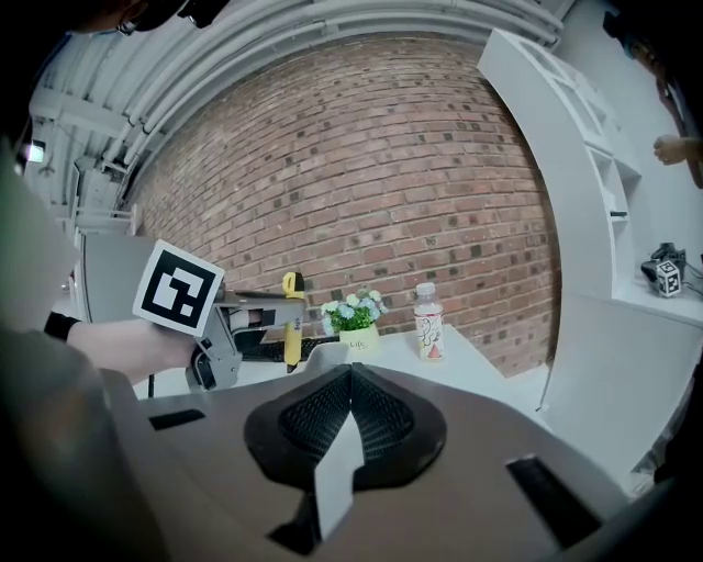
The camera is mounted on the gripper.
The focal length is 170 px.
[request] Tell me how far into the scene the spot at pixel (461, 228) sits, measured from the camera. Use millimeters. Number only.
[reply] 513
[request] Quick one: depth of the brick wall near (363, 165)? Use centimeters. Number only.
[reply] 53.5
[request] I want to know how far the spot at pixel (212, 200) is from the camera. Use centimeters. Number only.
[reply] 64.6
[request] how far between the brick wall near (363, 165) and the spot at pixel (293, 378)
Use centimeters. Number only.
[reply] 67.3
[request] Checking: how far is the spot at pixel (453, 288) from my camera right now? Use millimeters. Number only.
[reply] 541
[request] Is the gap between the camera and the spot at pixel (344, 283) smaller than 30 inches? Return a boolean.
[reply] true
